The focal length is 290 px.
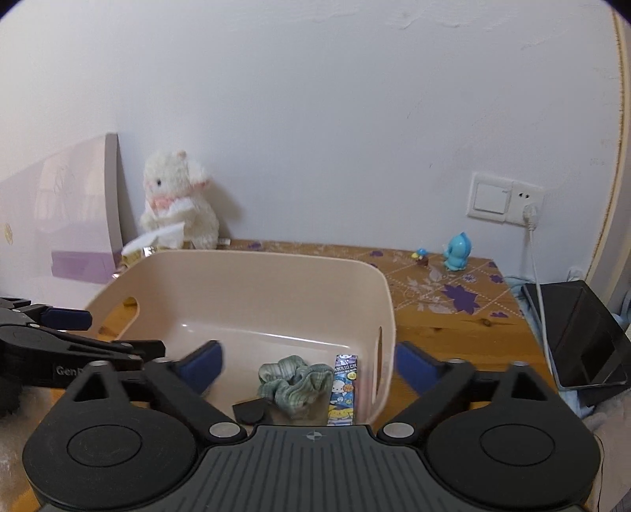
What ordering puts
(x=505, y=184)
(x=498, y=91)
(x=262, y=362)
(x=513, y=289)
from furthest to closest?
(x=513, y=289) → (x=505, y=184) → (x=498, y=91) → (x=262, y=362)

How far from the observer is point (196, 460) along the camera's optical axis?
4.8 cm

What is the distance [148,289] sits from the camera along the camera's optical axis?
0.336m

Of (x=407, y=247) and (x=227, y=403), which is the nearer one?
(x=227, y=403)

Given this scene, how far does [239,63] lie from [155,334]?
487 mm

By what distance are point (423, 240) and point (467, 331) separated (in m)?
0.240

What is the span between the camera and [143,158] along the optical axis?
561 millimetres

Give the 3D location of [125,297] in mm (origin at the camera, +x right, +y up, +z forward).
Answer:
(-220, -23, 298)

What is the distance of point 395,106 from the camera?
436mm

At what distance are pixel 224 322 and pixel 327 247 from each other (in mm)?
281

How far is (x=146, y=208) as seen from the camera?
502mm

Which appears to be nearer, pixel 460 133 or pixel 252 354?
pixel 252 354

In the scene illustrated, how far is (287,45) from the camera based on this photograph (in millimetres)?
402

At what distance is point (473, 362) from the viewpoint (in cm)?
32.1

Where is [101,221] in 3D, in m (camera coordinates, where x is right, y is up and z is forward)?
(-0.505, 0.136, 0.566)

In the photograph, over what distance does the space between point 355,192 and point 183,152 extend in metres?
0.333

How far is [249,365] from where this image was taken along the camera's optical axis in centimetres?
33.0
